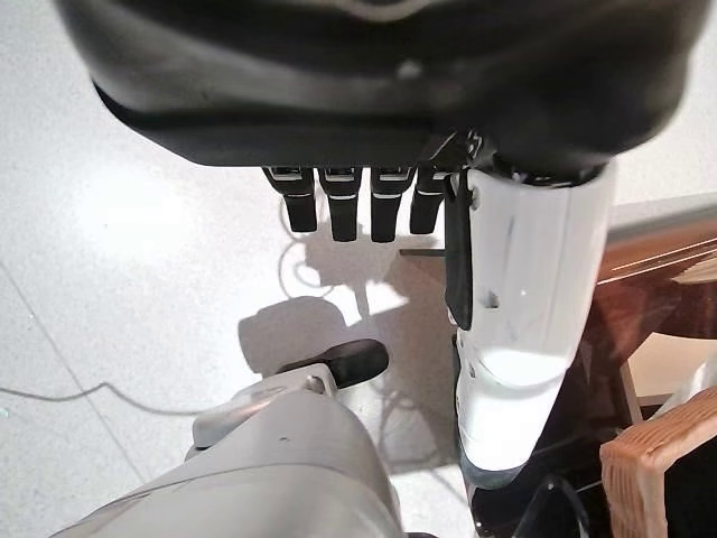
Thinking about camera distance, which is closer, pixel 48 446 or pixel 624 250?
pixel 624 250

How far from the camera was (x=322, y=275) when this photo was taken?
22.70 inches

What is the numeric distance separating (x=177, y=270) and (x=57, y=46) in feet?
1.34

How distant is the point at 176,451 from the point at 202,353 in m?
0.14

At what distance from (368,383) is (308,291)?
0.17m

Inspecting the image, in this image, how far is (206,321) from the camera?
55.0cm

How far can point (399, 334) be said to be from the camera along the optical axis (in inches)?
22.85

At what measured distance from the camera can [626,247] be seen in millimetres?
271

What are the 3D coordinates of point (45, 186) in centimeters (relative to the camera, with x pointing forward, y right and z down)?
(55.0, -48.8, -11.6)

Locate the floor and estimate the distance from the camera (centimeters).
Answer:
[123,246], 55.0 centimeters

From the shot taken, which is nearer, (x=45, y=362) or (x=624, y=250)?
(x=624, y=250)

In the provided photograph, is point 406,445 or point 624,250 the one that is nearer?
point 624,250

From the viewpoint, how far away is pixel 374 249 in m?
0.59

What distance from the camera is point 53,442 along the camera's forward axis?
51.6cm

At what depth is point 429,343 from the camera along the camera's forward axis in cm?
58.4

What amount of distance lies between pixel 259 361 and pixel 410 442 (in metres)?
0.27

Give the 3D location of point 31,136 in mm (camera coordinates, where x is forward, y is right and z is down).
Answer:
(556, -516, -195)

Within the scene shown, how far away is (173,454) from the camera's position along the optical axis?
0.53 meters
